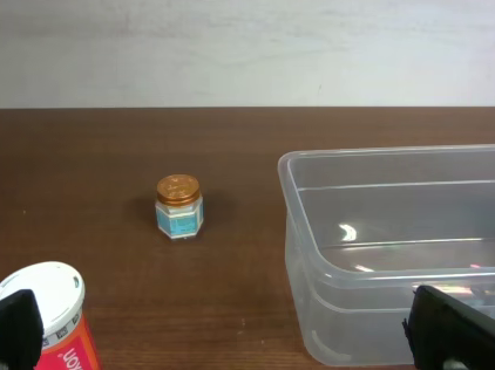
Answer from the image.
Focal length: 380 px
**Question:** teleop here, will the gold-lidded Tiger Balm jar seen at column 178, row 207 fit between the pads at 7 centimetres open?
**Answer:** Yes

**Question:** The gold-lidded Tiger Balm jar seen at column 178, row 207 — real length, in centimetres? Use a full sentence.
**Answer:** The longest side of the gold-lidded Tiger Balm jar seen at column 178, row 207 is approximately 5.9 centimetres.

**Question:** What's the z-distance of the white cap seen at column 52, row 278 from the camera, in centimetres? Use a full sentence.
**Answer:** The white cap seen at column 52, row 278 is at a depth of 16.3 centimetres.

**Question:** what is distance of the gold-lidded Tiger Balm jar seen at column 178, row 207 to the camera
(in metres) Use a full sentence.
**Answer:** The distance from the camera to the gold-lidded Tiger Balm jar seen at column 178, row 207 is 0.340 metres.

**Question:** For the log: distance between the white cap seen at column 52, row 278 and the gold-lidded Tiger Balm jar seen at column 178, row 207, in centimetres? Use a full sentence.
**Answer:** Taking depth into account, the white cap seen at column 52, row 278 and the gold-lidded Tiger Balm jar seen at column 178, row 207 are 18.1 centimetres apart.

